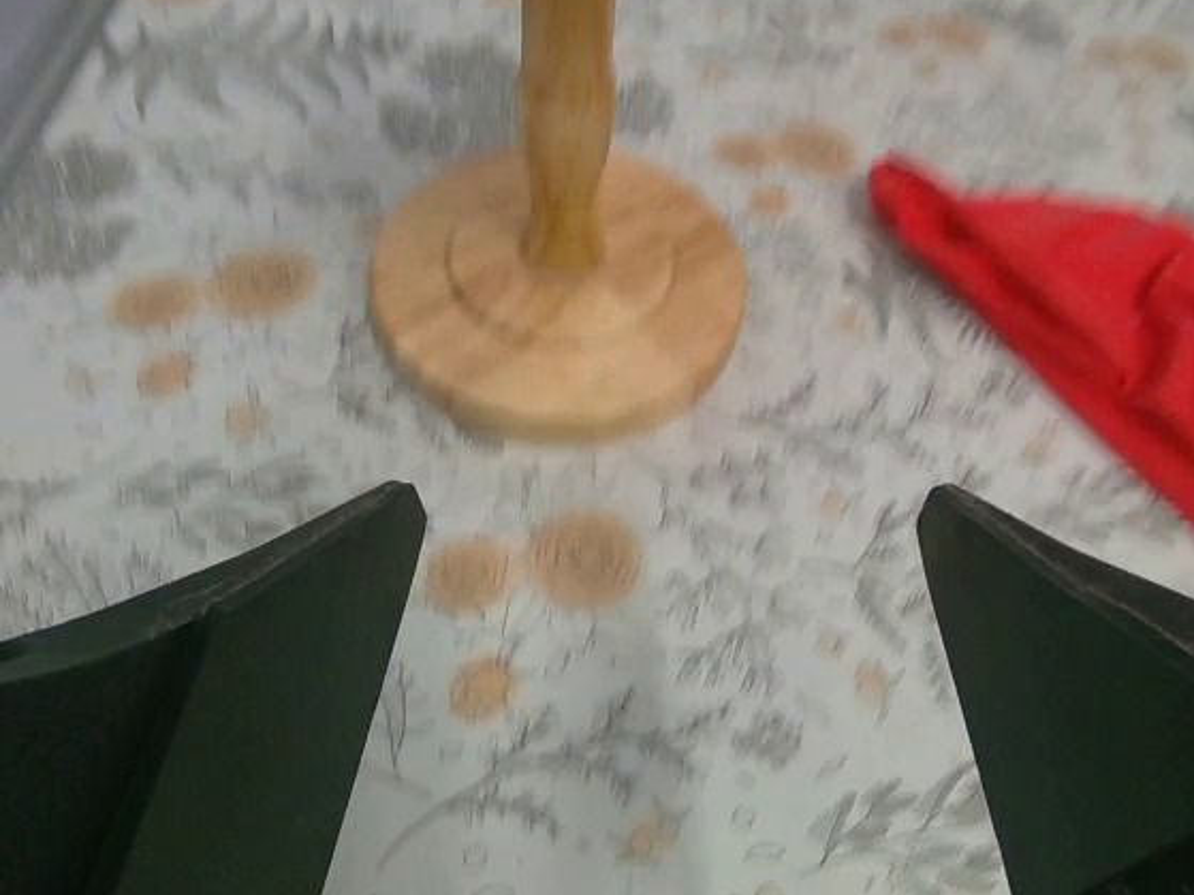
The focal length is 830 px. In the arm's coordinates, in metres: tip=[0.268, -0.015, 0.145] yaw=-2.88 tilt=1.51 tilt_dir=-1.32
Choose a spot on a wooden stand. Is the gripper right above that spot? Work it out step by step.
Wooden stand: at (558, 287)
Spot straight below the gripper: (619, 717)
Error right in the picture ≈ -0.032 m
Error up in the picture ≈ 0.154 m
Picture right, in the arm's axes = (cos(yaw), sin(yaw)) = (cos(-2.88), sin(-2.88)) = (-0.966, -0.259)
Picture up, in the arm's axes = (-sin(yaw), cos(yaw)) = (0.259, -0.966)
Move = error right × picture right + error up × picture up = -0.032 × (-0.966, -0.259) + 0.154 × (0.259, -0.966) = (0.071, -0.140) m
New position = tip + move = (0.268, -0.015) + (0.071, -0.140) = (0.339, -0.155) m
Distance to move = √(0.071² + (-0.140)²) = 0.157 m
Lined up (within 0.02 m)? 0.157 ≥ 0.02, so no
